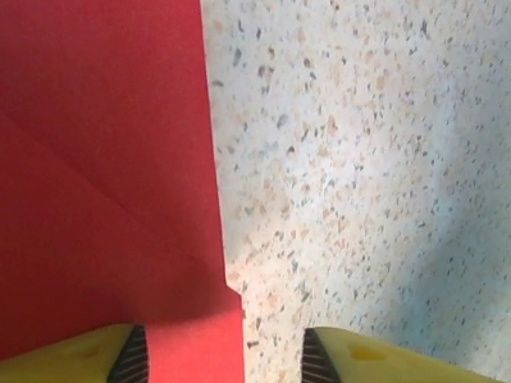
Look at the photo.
Q1. Before approaching the creased paper @ x=26, y=205, how far must I move horizontally and vertically to be lined up?
A1. left 0.030 m / up 0.034 m

Q2. distance from camera to the creased paper @ x=26, y=205?
A2. 0.075 m

